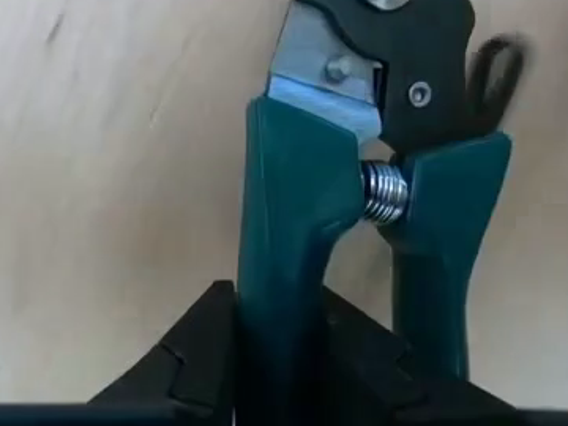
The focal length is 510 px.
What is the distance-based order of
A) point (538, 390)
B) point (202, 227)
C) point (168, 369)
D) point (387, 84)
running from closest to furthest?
point (168, 369)
point (387, 84)
point (202, 227)
point (538, 390)

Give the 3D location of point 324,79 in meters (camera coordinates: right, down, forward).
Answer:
(0.007, -0.024, 0.093)

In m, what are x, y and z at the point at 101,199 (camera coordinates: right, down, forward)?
(-0.043, -0.003, 0.115)

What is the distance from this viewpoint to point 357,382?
0.226 feet

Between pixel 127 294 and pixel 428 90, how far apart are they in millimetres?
80

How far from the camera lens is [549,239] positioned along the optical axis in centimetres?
14.0

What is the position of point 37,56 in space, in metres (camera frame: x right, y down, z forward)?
(-0.055, -0.035, 0.107)

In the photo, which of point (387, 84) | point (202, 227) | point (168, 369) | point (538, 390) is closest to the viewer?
point (168, 369)

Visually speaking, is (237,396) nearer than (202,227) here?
Yes

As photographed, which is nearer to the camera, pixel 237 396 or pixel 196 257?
pixel 237 396

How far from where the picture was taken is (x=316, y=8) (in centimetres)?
9.2

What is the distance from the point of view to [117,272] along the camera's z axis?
119mm

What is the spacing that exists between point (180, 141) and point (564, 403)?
0.13m

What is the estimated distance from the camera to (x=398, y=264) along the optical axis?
102 mm

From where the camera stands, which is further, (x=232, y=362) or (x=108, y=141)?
(x=108, y=141)

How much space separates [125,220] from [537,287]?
0.11 metres

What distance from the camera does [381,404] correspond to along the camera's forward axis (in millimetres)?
62

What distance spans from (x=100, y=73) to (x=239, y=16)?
34 millimetres

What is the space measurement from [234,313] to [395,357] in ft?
0.09

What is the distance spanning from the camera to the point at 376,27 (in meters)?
0.09

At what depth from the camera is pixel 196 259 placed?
0.402 ft

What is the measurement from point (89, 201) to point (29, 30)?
4.0cm

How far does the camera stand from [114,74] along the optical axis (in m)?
0.11
